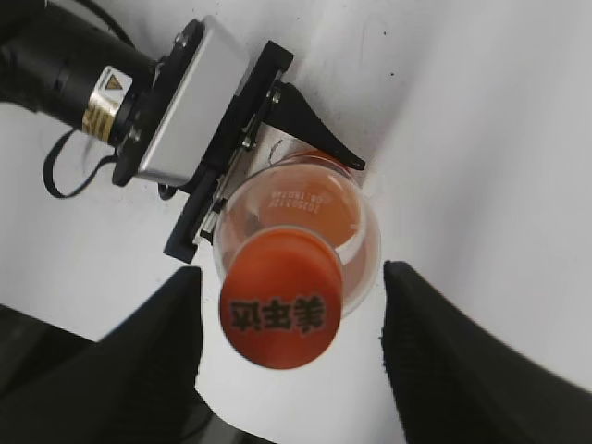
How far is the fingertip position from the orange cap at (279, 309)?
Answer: About 0.8 in
